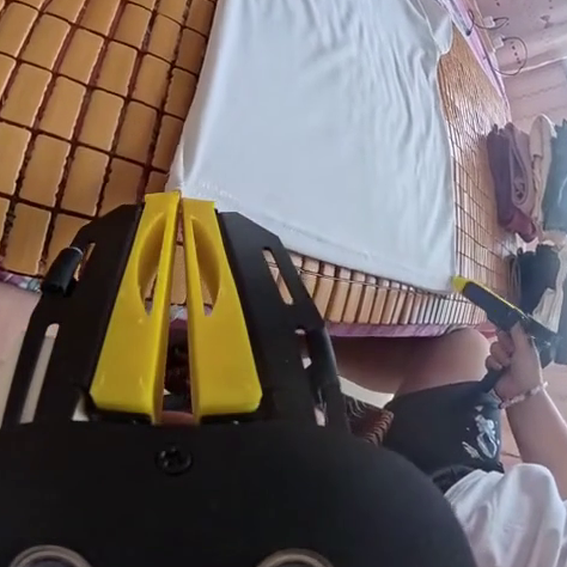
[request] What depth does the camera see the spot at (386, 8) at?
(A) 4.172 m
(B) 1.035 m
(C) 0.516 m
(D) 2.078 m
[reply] C
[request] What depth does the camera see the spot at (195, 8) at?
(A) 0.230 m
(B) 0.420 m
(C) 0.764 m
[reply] A
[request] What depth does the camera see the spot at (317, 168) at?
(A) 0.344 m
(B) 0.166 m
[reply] A
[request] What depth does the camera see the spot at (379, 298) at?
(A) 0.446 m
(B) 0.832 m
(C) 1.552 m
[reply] A
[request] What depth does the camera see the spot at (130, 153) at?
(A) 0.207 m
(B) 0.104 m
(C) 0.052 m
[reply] A
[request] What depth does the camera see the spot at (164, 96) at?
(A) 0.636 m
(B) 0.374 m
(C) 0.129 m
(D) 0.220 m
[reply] D
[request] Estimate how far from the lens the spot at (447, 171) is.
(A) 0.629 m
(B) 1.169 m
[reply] A
